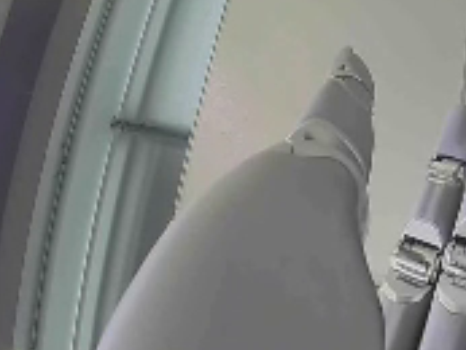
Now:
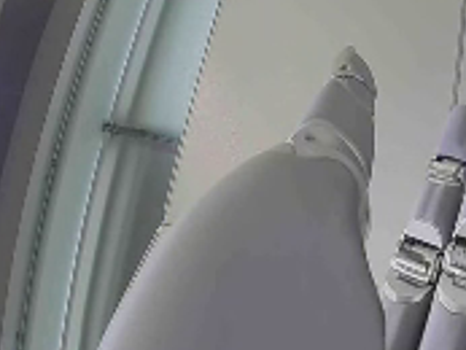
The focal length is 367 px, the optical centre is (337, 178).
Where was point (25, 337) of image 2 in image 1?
[37, 335]
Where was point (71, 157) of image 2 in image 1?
[81, 154]
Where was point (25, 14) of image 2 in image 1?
[33, 13]
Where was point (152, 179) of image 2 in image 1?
[162, 174]
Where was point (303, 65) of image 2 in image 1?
[312, 58]
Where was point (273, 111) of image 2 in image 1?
[283, 105]
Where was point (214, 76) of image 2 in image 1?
[223, 71]
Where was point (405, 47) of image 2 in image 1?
[414, 38]
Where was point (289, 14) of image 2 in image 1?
[298, 7]
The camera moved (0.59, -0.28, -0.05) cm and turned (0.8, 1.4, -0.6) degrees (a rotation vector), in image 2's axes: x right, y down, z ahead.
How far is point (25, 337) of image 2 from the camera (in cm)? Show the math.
Match in image 1: (37, 335)
Lens distortion: too large to triangulate
Estimated depth ≈ 152.5 cm
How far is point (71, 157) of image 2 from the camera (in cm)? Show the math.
Match in image 1: (81, 154)
Lens distortion: too large to triangulate
Estimated depth ≈ 168.5 cm
